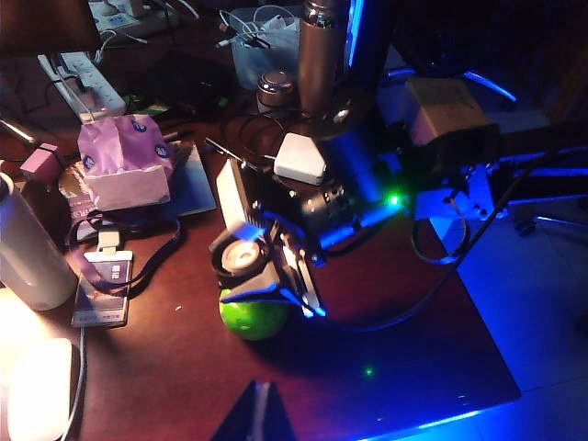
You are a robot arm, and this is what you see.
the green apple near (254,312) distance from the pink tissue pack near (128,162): 26.6 centimeters
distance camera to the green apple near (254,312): 45.8 centimeters
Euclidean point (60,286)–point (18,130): 33.1 centimeters
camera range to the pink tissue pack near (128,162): 54.7 centimeters
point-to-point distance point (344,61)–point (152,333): 62.8 centimeters
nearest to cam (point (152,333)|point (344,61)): point (152,333)
